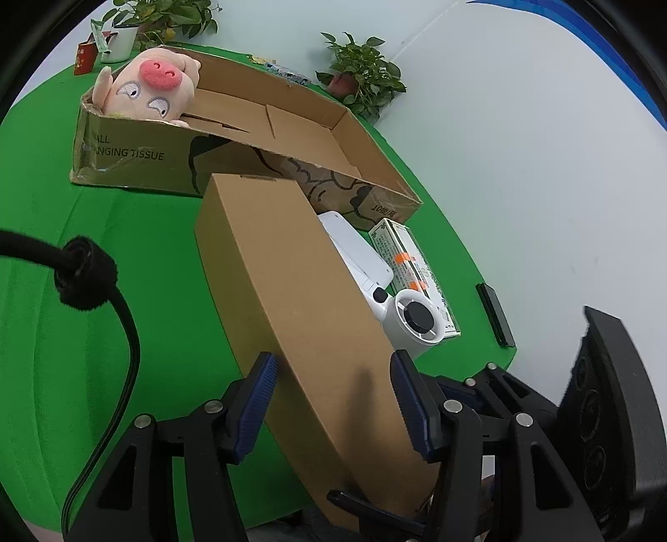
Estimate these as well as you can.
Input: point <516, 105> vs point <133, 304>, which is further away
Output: point <516, 105>
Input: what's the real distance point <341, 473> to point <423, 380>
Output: 2.6 inches
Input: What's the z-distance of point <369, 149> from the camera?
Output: 16.8 inches
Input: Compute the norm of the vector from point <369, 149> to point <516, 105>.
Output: 25.2 inches
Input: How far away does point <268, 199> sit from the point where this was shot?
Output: 7.3 inches
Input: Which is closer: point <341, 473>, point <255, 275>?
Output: point <341, 473>
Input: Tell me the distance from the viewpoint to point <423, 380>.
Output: 3.6 inches
